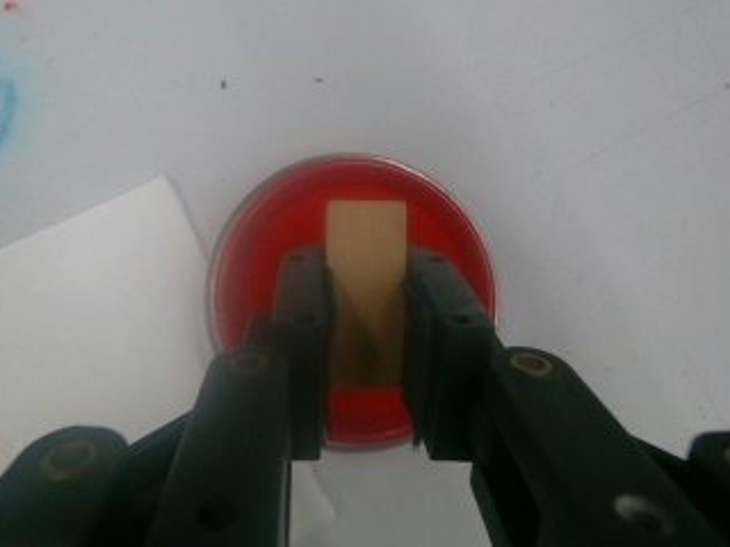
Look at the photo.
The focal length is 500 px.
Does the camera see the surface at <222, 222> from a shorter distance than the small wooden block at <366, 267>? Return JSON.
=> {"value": false}
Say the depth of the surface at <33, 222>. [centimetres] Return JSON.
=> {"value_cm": 13.0}
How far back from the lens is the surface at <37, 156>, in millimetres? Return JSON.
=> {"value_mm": 133}
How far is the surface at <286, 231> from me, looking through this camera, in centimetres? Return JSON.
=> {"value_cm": 13.3}
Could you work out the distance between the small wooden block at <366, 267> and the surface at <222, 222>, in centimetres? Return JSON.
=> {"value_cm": 6.6}
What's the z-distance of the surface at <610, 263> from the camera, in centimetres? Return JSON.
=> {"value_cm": 16.6}
